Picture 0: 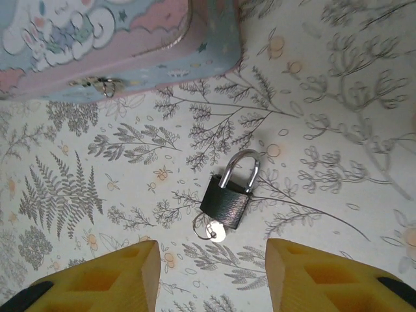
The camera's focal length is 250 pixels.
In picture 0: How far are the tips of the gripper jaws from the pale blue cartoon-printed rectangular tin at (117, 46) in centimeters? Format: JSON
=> {"estimate_cm": 10.9}
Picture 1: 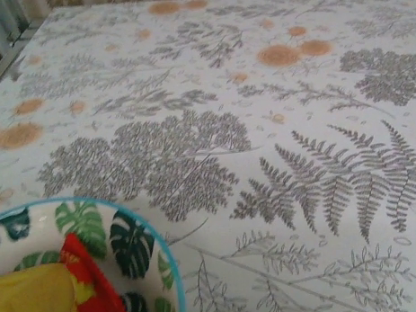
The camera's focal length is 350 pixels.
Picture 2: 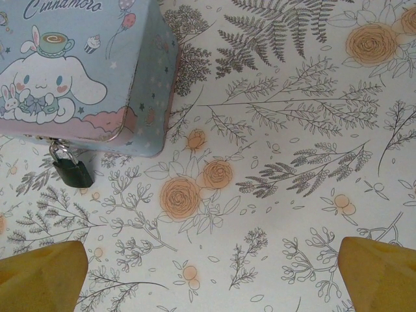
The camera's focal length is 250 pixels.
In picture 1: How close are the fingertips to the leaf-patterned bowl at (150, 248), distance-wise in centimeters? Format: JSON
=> {"estimate_cm": 7.1}
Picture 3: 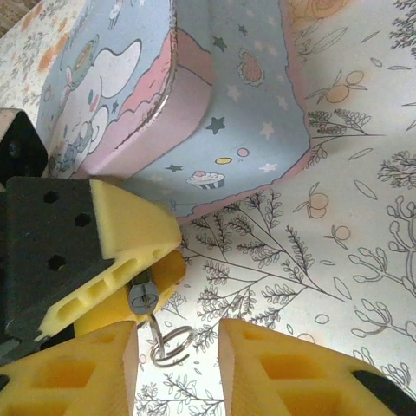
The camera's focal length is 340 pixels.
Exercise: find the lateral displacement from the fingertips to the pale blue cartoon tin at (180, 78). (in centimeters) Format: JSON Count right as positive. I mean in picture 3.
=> {"right_cm": 0.1}
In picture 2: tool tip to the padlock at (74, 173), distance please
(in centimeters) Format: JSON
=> {"estimate_cm": 19.7}
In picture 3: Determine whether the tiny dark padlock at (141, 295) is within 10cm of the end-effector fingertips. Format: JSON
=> {"estimate": true}
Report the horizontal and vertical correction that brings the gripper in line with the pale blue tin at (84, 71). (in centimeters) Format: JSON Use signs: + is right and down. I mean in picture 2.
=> {"right_cm": -9.7, "down_cm": -4.8}
